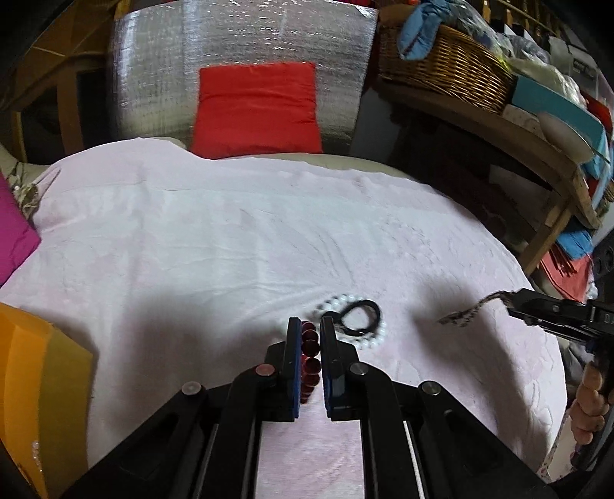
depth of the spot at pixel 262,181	39.8 cm
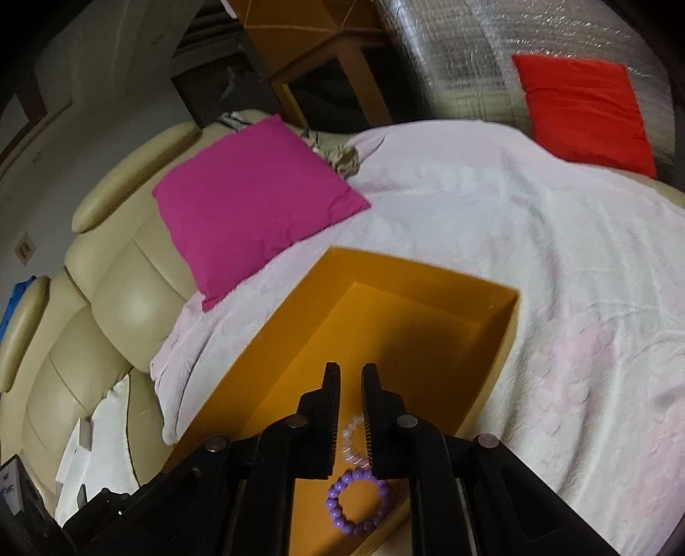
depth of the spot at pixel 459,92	63.8 cm
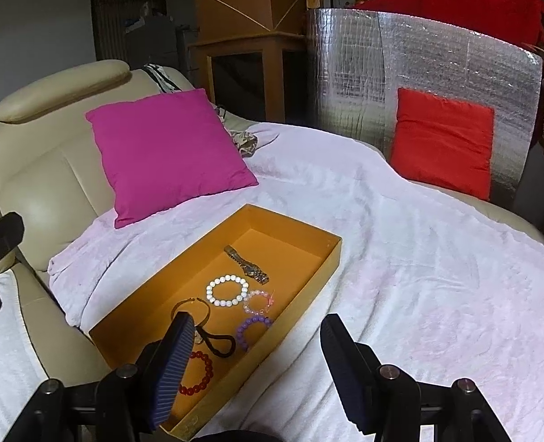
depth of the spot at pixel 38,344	32.6 cm
